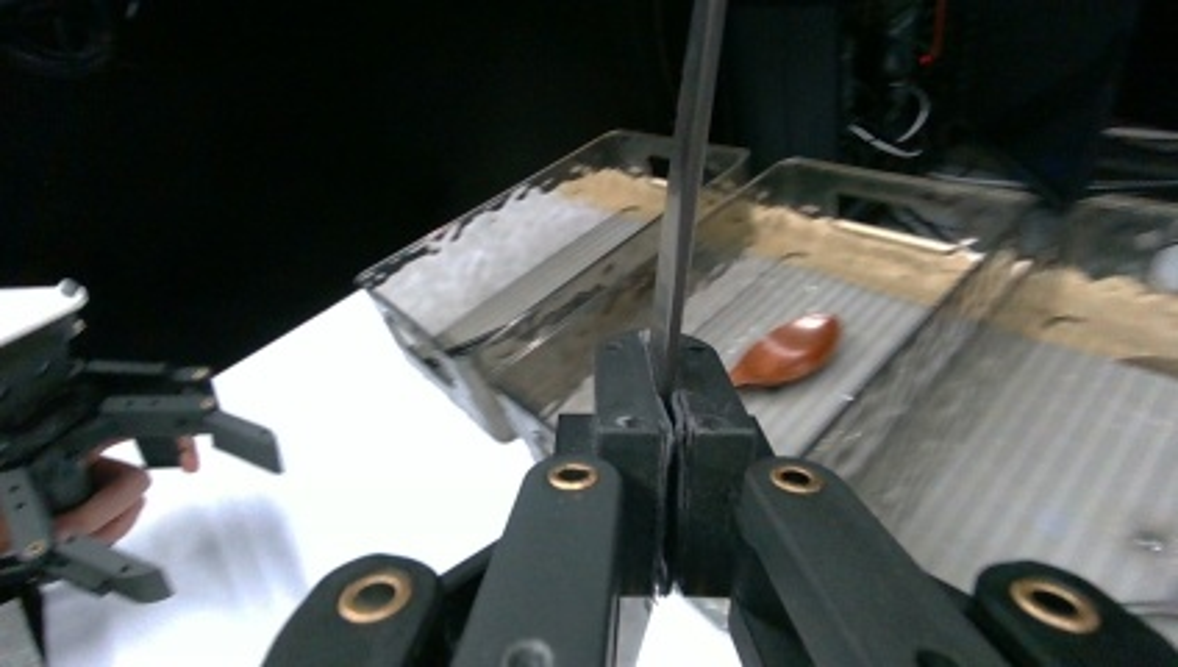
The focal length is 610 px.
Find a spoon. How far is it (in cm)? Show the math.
Pixel: (790, 354)
Edge pixels: (775, 327), (796, 379)
Apparent span = √((796 - 775)² + (379 - 327)²) = 56 px
Actual span ≈ 3.4 cm
Depth = focal length × actual span / apparent span = 610 × 3.4 / 56 = 37.0 cm
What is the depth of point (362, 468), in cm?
39.5
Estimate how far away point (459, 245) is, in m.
0.474
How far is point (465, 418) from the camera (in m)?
0.407
